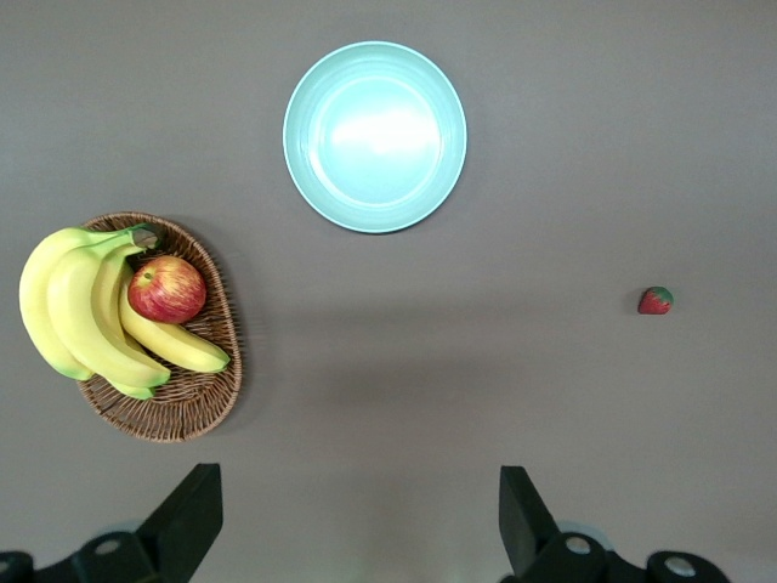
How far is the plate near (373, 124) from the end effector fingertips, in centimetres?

Roughly 43.3 centimetres.

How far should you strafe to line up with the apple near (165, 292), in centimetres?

Left by 23.4 centimetres.

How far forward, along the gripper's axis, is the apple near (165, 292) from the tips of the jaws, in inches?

Roughly 13.5 inches.

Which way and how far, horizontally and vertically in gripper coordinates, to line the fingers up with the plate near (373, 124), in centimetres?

Left by 1.1 centimetres, up by 22.0 centimetres.

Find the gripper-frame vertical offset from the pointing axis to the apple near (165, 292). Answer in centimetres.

Up by 3.7 centimetres.

